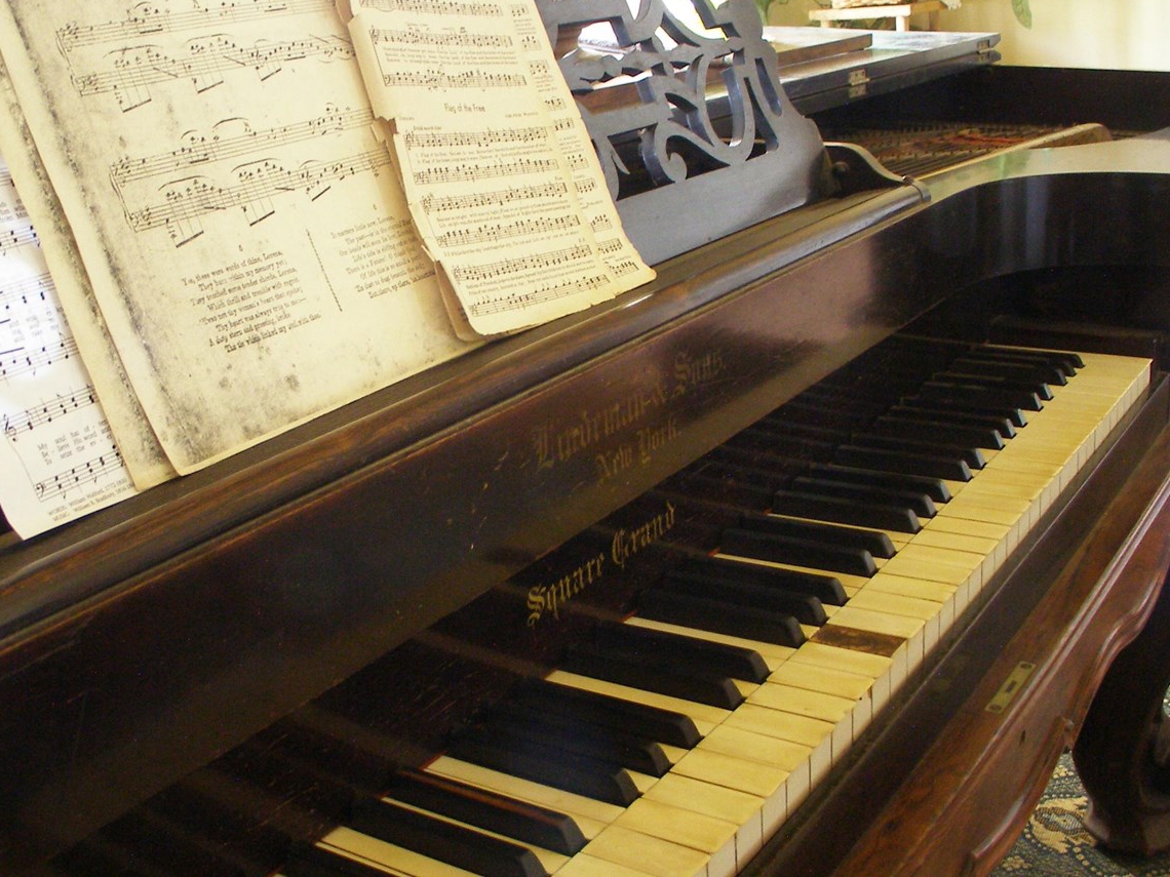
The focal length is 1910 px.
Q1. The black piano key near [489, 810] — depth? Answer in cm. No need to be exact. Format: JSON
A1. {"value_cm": 80}

